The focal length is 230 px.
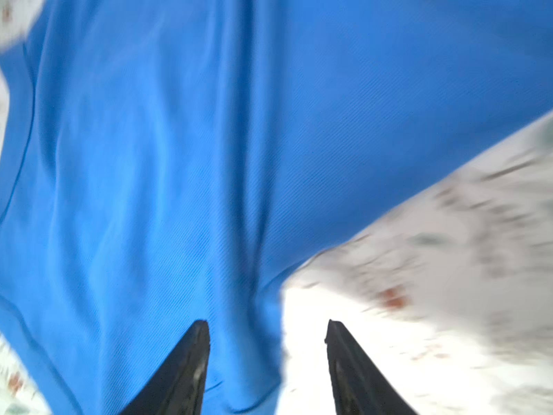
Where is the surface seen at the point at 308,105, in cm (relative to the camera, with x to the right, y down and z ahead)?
(1.9, -6.0, 14.4)

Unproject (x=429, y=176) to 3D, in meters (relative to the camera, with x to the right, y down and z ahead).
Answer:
(0.089, -0.017, 0.138)

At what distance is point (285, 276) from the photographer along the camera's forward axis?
0.507ft

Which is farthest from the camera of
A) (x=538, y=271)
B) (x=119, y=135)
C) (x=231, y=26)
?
(x=119, y=135)

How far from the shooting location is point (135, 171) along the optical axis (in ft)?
0.571

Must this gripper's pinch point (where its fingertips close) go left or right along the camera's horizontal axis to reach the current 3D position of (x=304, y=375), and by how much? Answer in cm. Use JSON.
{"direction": "right", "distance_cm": 2.2}

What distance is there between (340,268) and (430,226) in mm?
57

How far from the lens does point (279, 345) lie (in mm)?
155

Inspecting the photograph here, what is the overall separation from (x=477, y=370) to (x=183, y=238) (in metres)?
0.190

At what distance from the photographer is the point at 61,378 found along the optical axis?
19.2cm

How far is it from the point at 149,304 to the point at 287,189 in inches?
5.18

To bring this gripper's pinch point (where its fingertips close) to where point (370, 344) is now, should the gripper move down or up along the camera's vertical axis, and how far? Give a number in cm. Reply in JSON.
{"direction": "down", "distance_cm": 2.9}

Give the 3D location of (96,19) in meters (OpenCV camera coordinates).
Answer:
(-0.155, -0.151, 0.189)

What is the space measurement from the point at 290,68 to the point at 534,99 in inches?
5.28

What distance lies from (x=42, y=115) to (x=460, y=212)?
0.335m

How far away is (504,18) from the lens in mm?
132

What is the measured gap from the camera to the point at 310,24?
14.8cm

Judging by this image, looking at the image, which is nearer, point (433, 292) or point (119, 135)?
point (433, 292)

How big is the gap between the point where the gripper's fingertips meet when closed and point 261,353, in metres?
0.075

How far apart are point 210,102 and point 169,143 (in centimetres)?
4.1

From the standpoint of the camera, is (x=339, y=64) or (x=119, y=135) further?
(x=119, y=135)

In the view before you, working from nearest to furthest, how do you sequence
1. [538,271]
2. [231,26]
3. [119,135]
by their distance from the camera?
[538,271] < [231,26] < [119,135]

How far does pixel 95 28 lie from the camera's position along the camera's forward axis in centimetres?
18.9

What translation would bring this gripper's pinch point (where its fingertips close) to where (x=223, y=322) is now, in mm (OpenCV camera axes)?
(-32, 24, 61)

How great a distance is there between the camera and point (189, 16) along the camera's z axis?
16.7cm

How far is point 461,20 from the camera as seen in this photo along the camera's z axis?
13.5cm

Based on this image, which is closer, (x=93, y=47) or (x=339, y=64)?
(x=339, y=64)
